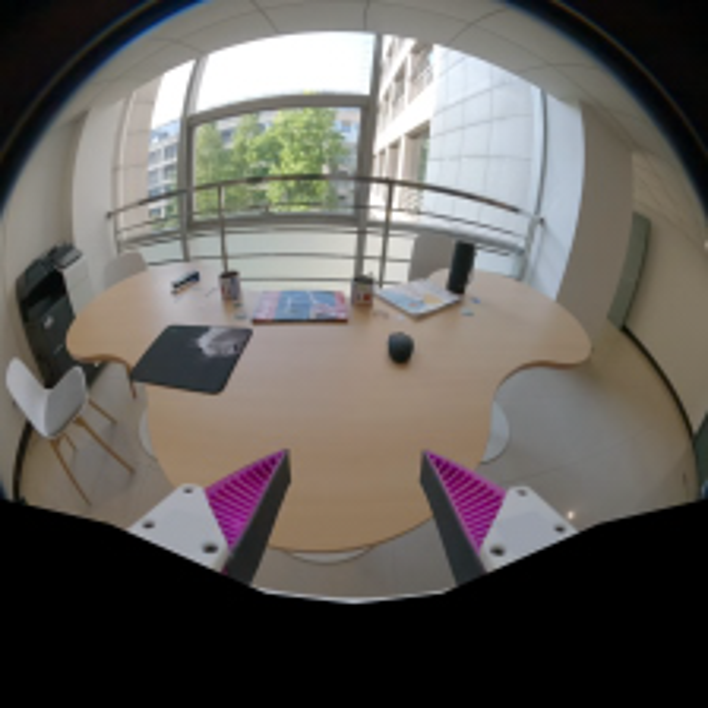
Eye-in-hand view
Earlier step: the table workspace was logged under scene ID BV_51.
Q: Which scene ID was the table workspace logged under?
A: The table workspace was logged under scene ID BV_51.
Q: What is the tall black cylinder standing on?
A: The tall black cylinder is standing on the wooden table.
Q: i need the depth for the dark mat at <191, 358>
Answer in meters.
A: 0.59 meters.
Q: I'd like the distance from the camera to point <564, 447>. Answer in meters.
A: 1.27 meters.
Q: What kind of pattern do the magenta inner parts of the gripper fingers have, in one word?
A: Ribbed
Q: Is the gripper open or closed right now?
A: Open, holding nothing
